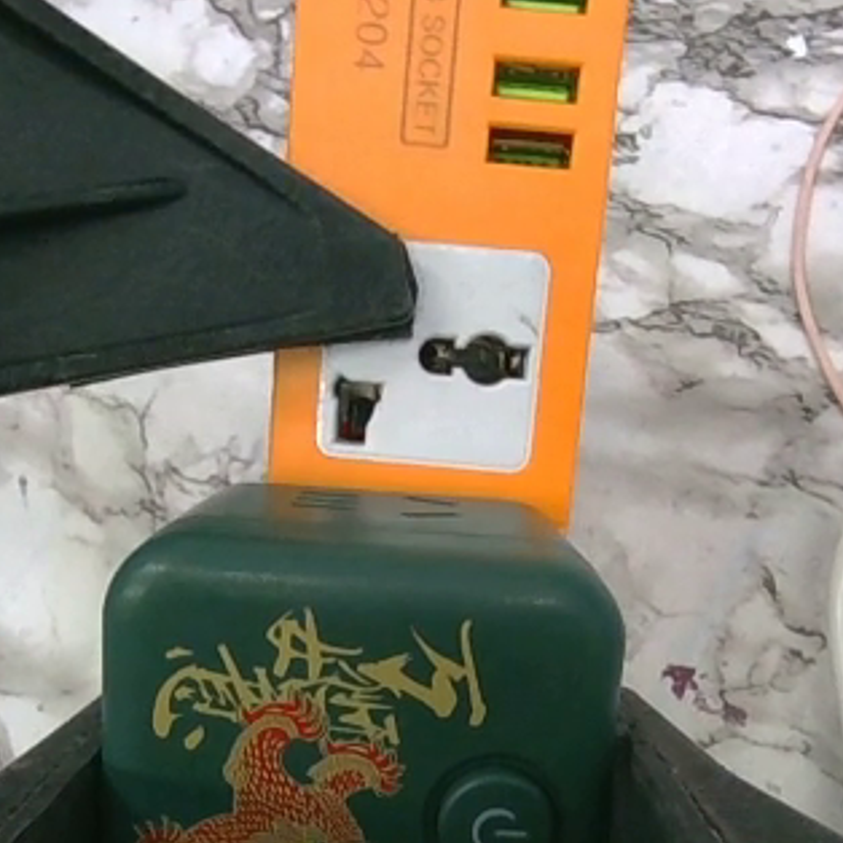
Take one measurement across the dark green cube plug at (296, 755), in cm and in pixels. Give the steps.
True size ≈ 5.4 cm
Edge pixels: (104, 742), (608, 777)
Size in the image = √((608 − 104)² + (777 − 742)²) = 505 px
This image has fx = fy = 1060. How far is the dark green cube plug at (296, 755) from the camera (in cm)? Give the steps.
Distance = focal length × true size ÷ size in the image = 1060 × 5.4 ÷ 505 = 11.3 cm
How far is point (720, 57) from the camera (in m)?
0.33
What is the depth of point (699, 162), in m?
0.32
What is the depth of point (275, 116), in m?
0.39
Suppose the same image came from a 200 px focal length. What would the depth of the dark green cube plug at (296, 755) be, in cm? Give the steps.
Distance = focal length × true size ÷ size in the image = 200 × 5.4 ÷ 505 = 2.1 cm
